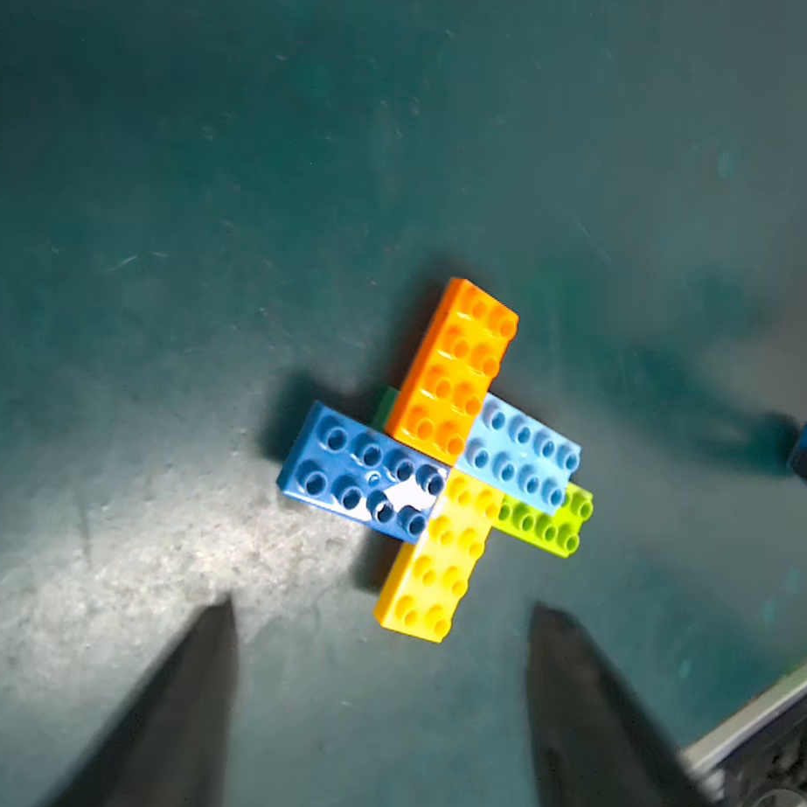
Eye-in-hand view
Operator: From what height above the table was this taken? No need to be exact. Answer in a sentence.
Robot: It's 206 millimeters up.
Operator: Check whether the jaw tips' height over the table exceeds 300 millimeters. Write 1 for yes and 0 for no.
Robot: 0.
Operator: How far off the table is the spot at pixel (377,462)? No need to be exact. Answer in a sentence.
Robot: Its height is 22 millimeters.
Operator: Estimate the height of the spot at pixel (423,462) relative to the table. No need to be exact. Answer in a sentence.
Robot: Its height is 20 millimeters.
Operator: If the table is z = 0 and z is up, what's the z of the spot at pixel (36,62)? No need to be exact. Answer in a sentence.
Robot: Its height is 0 millimeters.
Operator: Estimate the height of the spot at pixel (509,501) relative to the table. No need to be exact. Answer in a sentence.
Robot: Its height is 16 millimeters.
